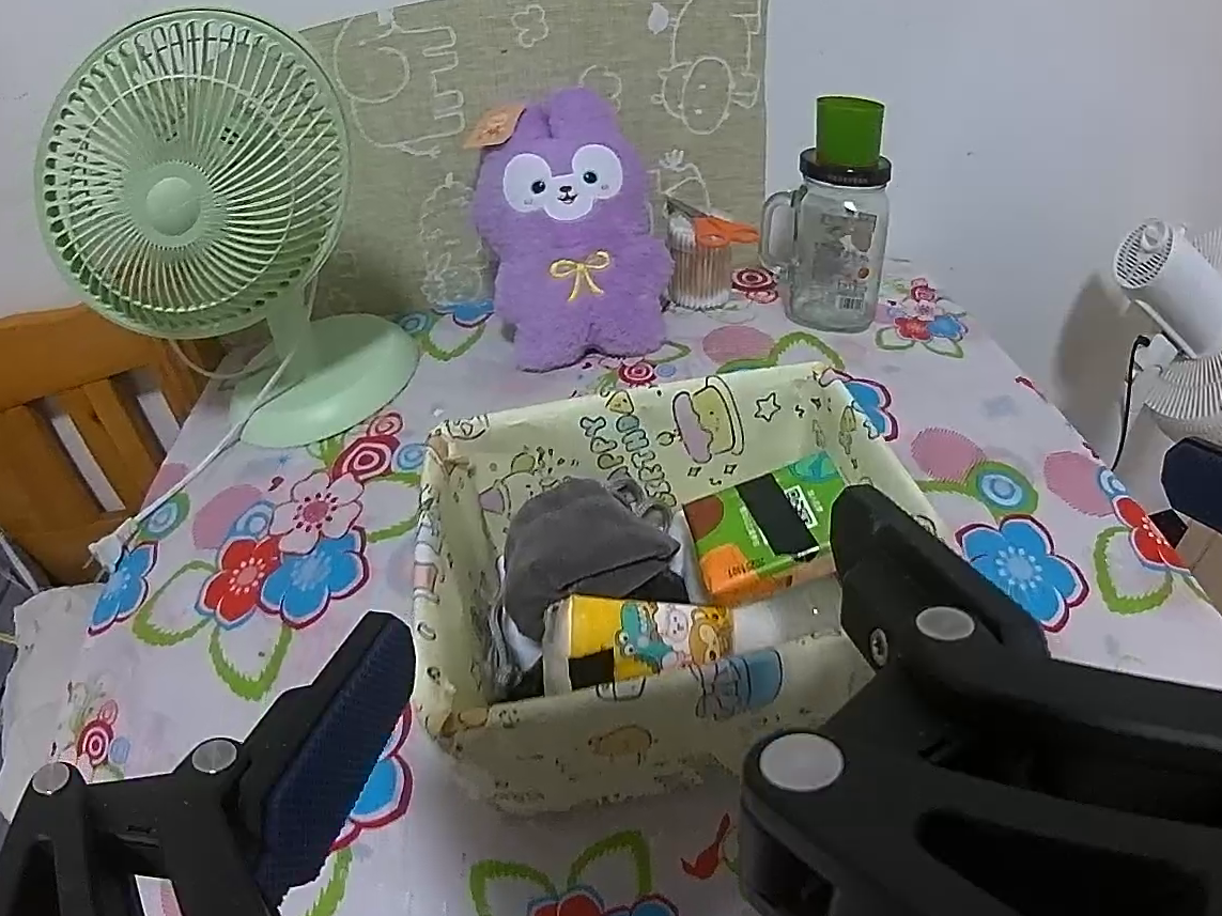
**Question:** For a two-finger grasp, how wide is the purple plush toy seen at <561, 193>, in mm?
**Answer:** Something like 123 mm.

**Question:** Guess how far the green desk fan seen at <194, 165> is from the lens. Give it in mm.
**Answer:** Looks like 270 mm.

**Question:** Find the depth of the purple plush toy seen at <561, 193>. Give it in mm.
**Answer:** 460 mm or so.

